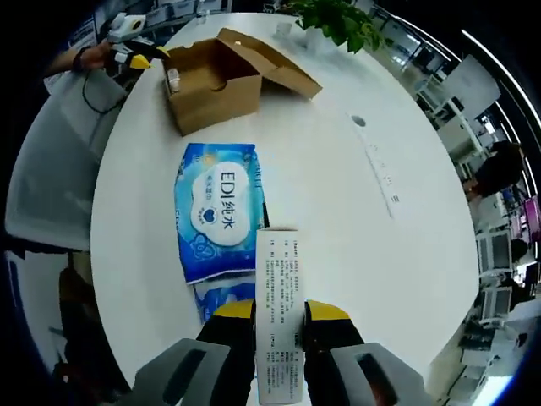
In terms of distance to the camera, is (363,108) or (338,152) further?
(363,108)

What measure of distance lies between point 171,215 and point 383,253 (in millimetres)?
357

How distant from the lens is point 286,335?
0.08 meters

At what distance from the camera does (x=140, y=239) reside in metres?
0.21

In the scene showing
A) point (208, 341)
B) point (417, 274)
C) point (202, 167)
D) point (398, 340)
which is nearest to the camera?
point (208, 341)

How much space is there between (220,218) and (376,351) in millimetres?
199

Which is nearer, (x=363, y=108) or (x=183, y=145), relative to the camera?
(x=183, y=145)

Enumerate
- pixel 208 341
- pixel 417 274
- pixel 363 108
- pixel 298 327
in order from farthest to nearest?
pixel 363 108
pixel 417 274
pixel 298 327
pixel 208 341

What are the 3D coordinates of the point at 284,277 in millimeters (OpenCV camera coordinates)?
(3, 34, 94)

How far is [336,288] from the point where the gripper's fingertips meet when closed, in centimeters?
15.2

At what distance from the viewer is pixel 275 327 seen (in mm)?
83

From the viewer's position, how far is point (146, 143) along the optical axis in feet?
0.81

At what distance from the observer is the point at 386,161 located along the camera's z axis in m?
0.35

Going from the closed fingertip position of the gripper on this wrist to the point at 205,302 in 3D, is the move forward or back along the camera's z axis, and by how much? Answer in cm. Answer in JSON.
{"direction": "forward", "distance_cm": 3.5}

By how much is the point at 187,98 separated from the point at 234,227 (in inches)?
8.10

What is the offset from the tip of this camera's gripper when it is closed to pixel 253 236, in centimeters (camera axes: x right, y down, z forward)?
(-4.2, -3.1, 8.6)

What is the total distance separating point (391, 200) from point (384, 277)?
15.7 centimetres

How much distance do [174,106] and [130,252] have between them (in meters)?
0.23

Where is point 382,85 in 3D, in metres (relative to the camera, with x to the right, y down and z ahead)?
(0.452, -0.573, 0.519)

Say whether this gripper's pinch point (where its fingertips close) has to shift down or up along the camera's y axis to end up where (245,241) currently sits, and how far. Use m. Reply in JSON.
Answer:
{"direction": "up", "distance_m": 0.026}

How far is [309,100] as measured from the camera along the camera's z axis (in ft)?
1.17

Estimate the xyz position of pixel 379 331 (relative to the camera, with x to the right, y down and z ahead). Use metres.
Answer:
(0.183, 0.208, 0.237)

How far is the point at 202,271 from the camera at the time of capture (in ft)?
0.61

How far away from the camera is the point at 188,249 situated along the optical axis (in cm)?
18.8

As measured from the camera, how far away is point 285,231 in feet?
0.34

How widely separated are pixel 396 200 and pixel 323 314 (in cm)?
34.0

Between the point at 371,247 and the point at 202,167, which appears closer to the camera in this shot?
the point at 202,167
